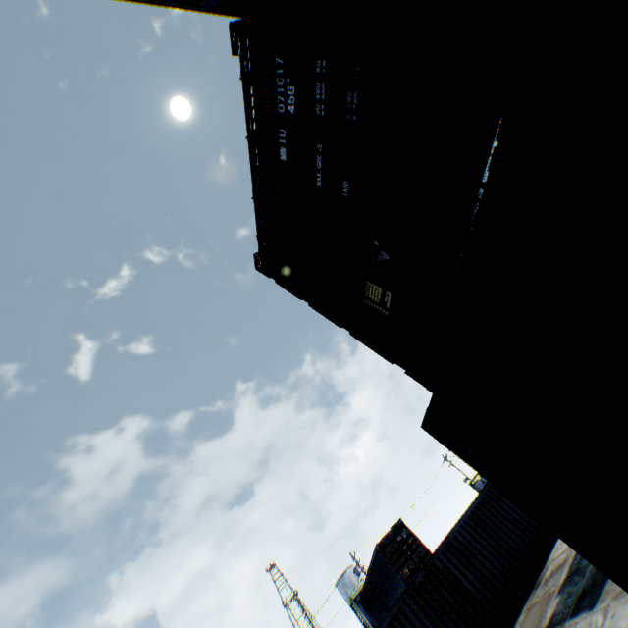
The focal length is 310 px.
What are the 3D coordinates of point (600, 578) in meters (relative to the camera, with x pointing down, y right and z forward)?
(6.16, 6.66, 7.31)

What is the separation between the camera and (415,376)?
2746 millimetres

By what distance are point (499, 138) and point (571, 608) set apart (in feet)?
37.2

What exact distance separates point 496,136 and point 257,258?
10.3 ft

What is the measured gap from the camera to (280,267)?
4.07 m

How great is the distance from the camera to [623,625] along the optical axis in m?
5.39

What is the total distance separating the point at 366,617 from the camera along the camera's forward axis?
1828 inches

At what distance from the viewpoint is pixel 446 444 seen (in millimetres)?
2377

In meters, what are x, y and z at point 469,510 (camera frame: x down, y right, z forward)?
(8.75, 6.92, 13.97)

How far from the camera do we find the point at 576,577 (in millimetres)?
8609

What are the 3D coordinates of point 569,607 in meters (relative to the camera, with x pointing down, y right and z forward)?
(7.27, 6.32, 7.77)

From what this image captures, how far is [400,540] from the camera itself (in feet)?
68.0

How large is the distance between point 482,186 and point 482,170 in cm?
10

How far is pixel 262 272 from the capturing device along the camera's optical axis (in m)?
4.36

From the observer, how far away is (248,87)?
3242 mm
